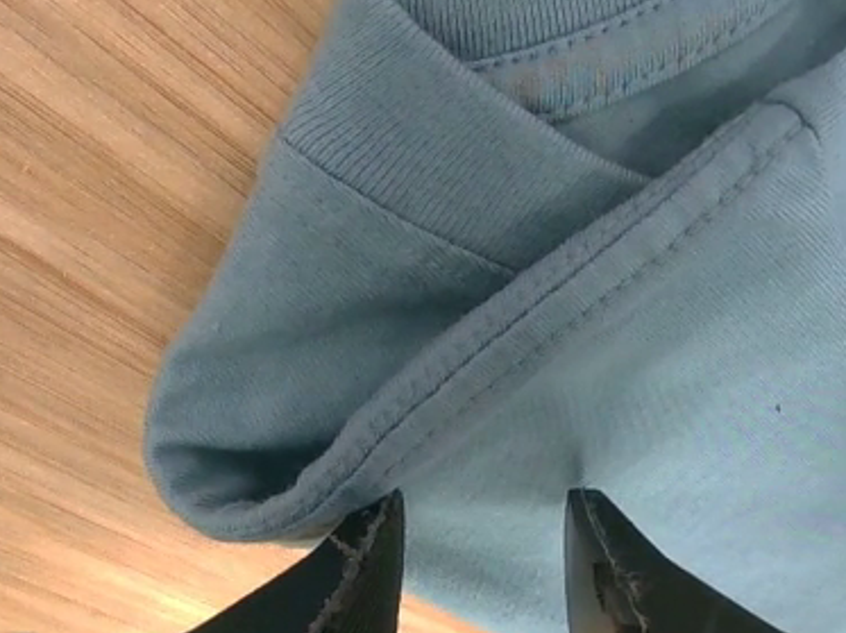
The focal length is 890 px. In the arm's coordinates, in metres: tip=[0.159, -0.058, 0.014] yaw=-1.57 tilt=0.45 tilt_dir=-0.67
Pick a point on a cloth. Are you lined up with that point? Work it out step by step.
Cloth: at (760, 218)
Where the gripper would land: (480, 494)
Offset right in the picture ≈ 0.040 m
Offset up in the picture ≈ 0.049 m
Picture right, in the arm's axes = (cos(yaw), sin(yaw)) = (cos(-1.57), sin(-1.57)) = (0.001, -1.000)
Picture up, in the arm's axes = (-sin(yaw), cos(yaw)) = (1.000, 0.001)
Move = offset right * picture right + offset up * picture up = 0.040 * (0.001, -1.000) + 0.049 * (1.000, 0.001) = (0.049, -0.040) m
Target = tip + move = (0.159, -0.058) + (0.049, -0.040) = (0.208, -0.098) m
Distance to move = sqrt(0.049^2 + (-0.040)^2) = 0.063 m
Lined up (within 0.02 m)? 0.063 >= 0.02, so no
